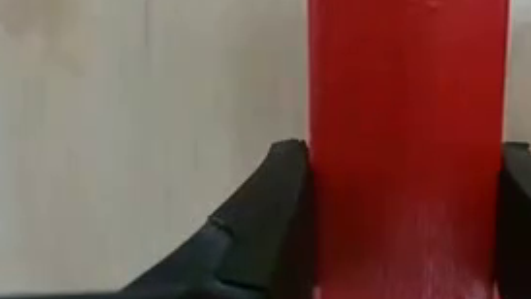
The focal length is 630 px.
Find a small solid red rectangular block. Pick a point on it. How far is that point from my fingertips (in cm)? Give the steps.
Where the fingertips would meet: pixel (408, 170), depth ≈ 11.0 cm
Small solid red rectangular block: pixel (407, 14), depth ≈ 8.8 cm
Forward = object depth - fingertip depth = 8.8 - 11.0 = -2.2 cm
Right of the fingertips ≈ -0.2 cm
Down from the fingertips ≈ -2.5 cm
Straight-line distance = sqrt(forward^2 + right^2 + down^2) = sqrt((-2.2)^2 + (-0.2)^2 + (-2.5)^2) = 3.3 cm
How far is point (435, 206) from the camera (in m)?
0.091
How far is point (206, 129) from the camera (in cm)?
21.9
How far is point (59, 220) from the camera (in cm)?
21.9
